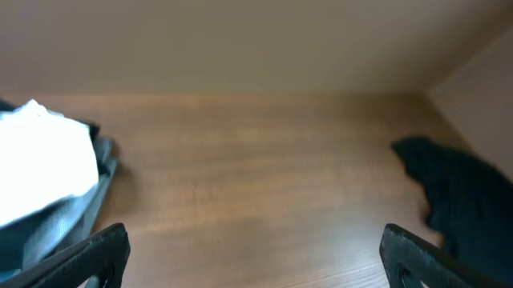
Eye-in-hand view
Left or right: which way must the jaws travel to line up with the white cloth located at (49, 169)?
left
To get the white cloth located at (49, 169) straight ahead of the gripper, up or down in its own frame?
down
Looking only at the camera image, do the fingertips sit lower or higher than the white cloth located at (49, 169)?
lower
